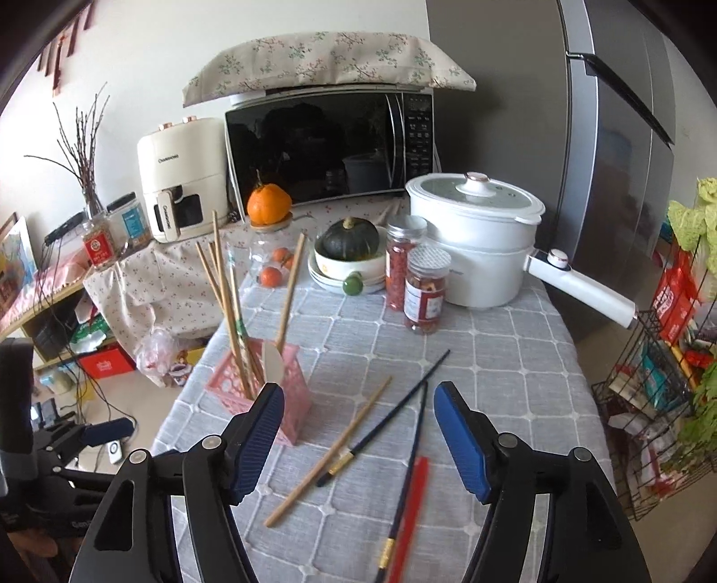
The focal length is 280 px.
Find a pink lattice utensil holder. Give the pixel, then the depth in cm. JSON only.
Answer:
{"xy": [291, 395], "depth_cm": 26.6}

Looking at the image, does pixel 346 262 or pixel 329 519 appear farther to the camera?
pixel 346 262

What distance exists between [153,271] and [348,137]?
22.26 inches

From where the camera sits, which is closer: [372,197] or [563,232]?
[563,232]

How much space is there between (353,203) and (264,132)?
0.892ft

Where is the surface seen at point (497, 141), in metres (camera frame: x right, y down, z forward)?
(0.346, -0.439, 0.535)

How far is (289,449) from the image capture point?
0.916ft

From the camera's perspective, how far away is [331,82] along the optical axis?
1.292ft

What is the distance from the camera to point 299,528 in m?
0.207

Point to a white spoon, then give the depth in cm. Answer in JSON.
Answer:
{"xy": [272, 363], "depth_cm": 20.2}

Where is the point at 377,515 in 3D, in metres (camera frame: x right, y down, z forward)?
(0.016, 0.193, 0.217)

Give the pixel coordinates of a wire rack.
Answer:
[650, 404]

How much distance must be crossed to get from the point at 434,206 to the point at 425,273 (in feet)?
0.332

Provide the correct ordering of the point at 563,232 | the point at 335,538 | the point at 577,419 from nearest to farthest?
1. the point at 335,538
2. the point at 577,419
3. the point at 563,232

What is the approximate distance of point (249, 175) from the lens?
0.476 meters

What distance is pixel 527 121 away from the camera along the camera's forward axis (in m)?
0.416

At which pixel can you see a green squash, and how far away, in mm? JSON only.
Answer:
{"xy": [350, 242], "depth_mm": 448}

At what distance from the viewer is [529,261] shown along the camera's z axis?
1.204 ft

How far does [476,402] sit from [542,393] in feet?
0.325

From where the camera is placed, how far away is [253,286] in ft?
1.736

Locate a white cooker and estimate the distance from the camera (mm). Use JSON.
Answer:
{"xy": [475, 238], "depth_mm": 345}

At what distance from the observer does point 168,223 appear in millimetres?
468
